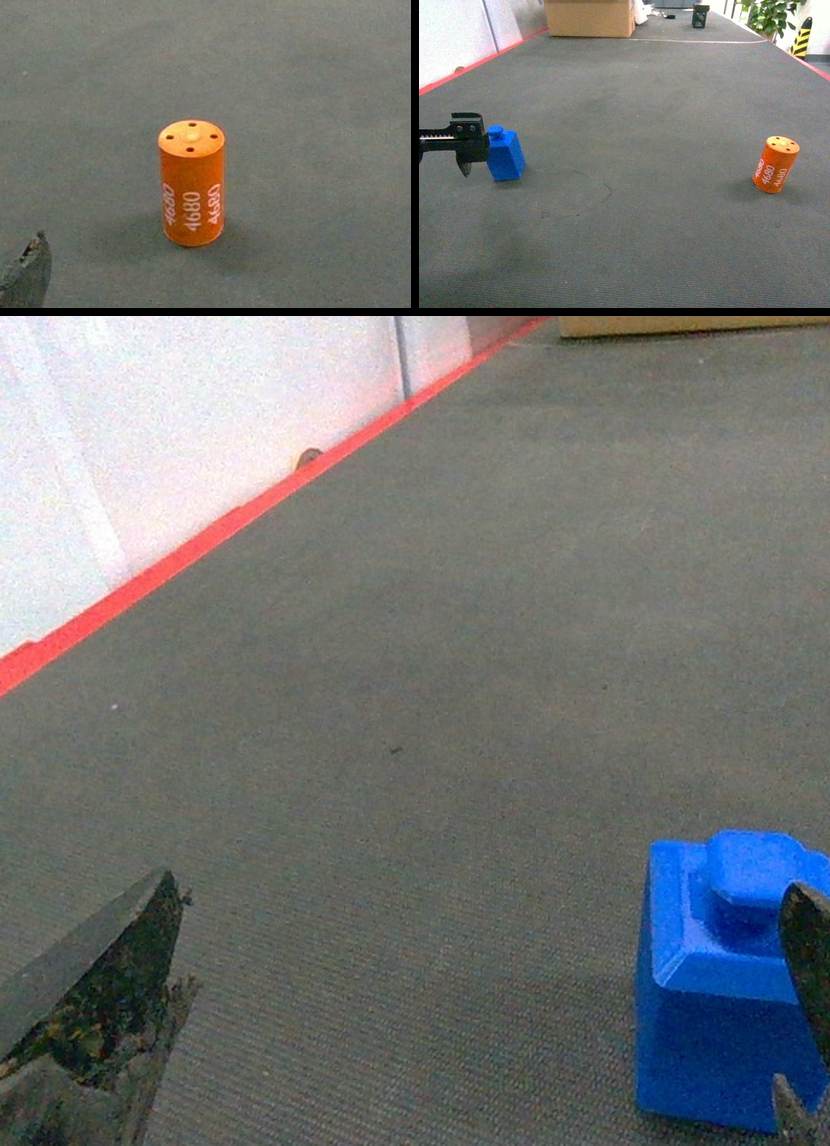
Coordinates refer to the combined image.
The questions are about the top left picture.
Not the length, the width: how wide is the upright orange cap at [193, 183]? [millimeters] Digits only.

44

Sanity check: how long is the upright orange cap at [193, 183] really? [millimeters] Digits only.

91

